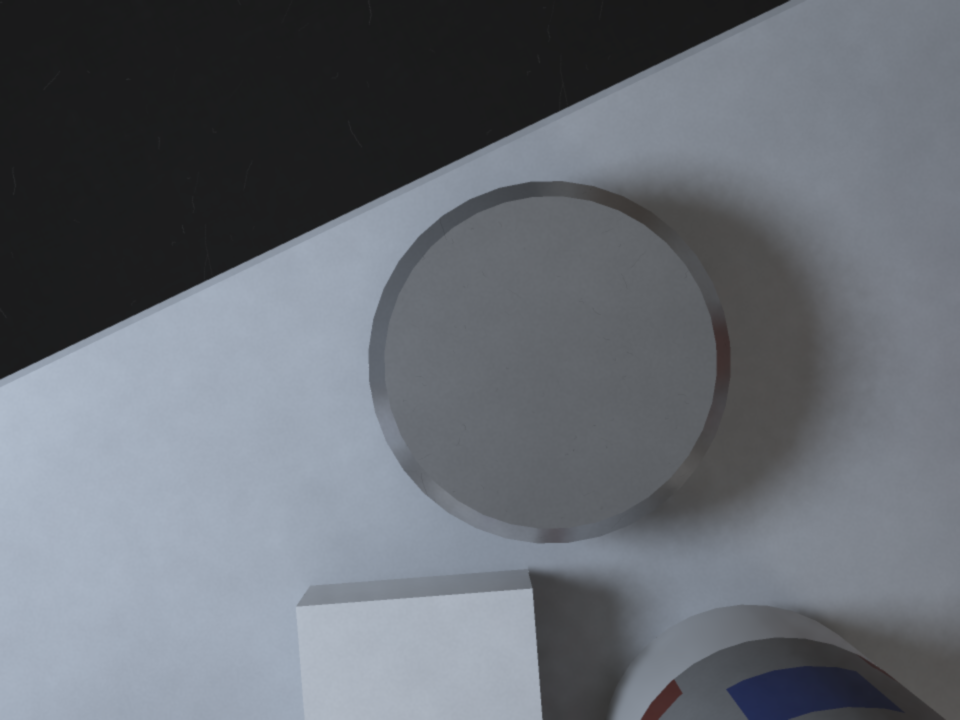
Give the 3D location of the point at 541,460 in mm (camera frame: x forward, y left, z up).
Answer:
(318, -14, -23)

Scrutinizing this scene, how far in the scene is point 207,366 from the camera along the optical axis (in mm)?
352

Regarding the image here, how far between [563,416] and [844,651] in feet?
0.27

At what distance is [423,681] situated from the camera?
0.33 metres

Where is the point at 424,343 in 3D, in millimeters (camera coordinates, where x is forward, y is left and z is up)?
(317, 13, 4)

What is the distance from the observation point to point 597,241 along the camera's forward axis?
12.50 inches

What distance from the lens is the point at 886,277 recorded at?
353mm

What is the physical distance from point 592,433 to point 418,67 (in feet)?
3.28

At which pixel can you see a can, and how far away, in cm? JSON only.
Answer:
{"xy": [549, 362], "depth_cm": 31.8}

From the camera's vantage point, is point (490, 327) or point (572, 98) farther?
point (572, 98)

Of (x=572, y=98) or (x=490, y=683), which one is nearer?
(x=490, y=683)

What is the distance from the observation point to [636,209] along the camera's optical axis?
1.050ft

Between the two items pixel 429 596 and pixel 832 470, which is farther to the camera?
pixel 832 470

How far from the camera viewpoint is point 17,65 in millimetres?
1269

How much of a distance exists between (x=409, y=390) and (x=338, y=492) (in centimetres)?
4.9

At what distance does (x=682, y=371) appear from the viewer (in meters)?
0.32

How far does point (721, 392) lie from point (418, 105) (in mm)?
989

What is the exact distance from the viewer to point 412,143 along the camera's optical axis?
1272mm
